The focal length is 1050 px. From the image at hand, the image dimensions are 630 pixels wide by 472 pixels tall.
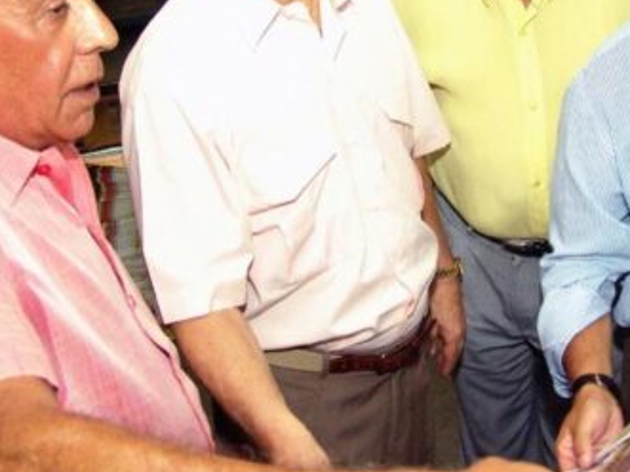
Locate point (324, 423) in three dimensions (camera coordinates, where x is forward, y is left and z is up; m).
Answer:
(1.67, -0.02, -0.29)

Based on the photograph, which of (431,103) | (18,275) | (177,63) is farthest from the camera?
(431,103)

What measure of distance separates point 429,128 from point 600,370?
56 cm

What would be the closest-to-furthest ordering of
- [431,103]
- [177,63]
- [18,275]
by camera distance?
[18,275], [177,63], [431,103]

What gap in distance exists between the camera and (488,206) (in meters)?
1.93

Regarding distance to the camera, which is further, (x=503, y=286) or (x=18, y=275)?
(x=503, y=286)

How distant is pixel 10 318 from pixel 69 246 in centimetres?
26

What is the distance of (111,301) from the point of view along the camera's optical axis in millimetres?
1148

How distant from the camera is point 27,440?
79cm

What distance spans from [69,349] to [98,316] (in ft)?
0.18

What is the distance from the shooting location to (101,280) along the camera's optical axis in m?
1.14

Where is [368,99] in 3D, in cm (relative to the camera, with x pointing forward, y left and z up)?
(162, -8, 21)

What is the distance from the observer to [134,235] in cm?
223

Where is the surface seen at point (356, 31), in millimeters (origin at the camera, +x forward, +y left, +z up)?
(1653, -66, 325)

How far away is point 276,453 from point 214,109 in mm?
461

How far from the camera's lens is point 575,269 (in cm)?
150

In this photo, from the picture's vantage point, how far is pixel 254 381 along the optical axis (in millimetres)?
1422

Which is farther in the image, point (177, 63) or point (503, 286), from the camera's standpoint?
point (503, 286)

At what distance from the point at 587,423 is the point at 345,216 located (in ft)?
1.52

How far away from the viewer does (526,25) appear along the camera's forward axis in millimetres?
1862

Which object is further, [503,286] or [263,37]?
[503,286]

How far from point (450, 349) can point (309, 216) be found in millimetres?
549

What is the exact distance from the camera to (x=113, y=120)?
3245mm
